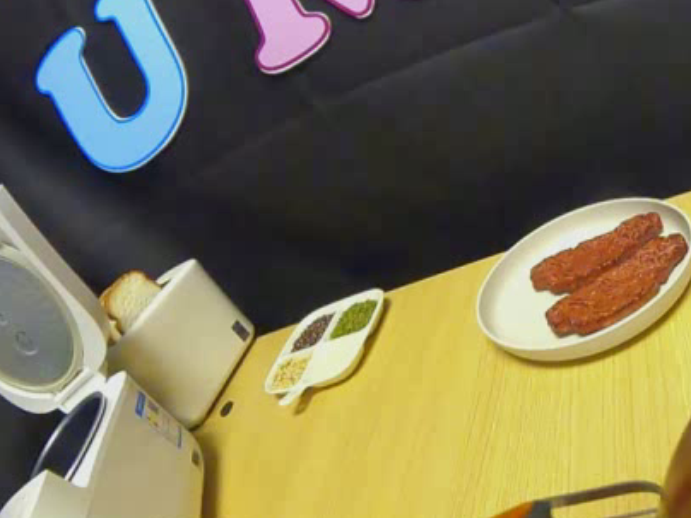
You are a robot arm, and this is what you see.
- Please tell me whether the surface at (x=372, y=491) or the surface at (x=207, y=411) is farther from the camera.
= surface at (x=207, y=411)
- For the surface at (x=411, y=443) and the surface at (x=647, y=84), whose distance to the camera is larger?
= surface at (x=647, y=84)
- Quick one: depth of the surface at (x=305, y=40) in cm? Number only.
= 64.7
